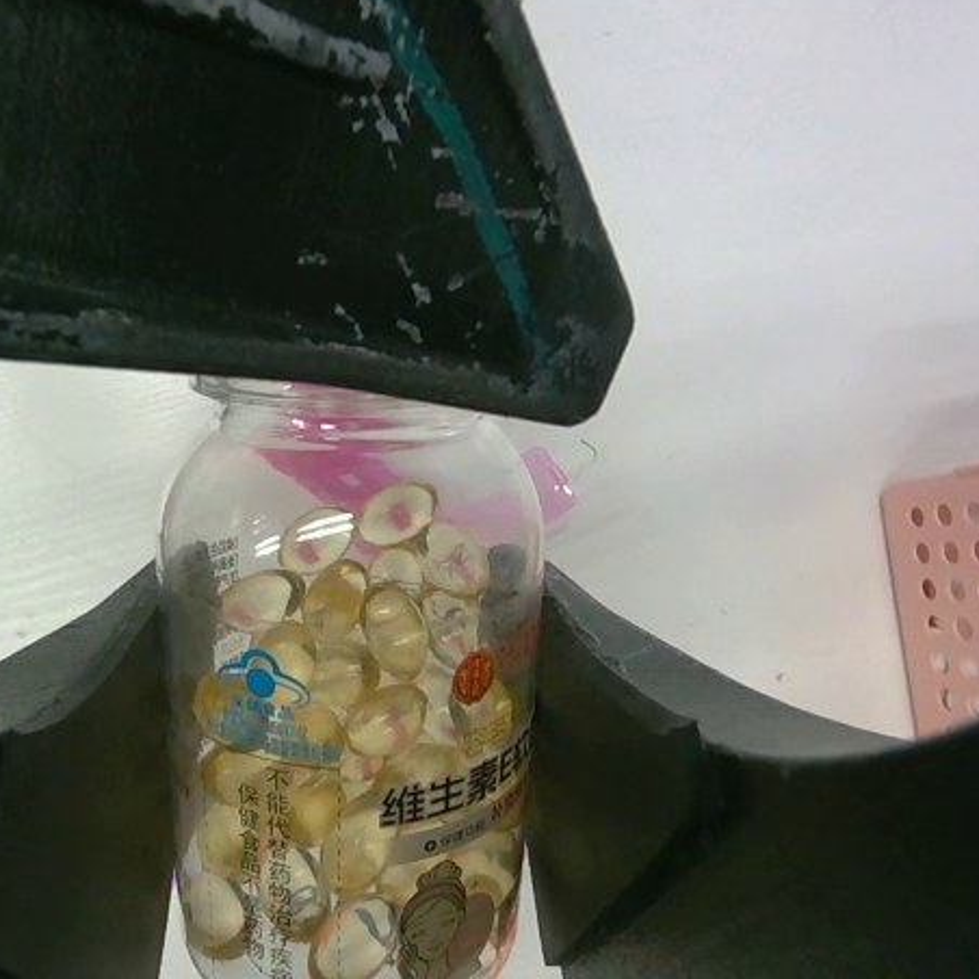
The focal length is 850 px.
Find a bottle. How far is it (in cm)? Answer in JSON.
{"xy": [351, 544], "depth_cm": 9.5}
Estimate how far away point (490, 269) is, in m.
0.070
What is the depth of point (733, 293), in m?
0.375
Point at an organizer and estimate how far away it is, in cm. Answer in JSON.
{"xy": [967, 544], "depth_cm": 32.0}
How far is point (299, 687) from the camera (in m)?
0.095
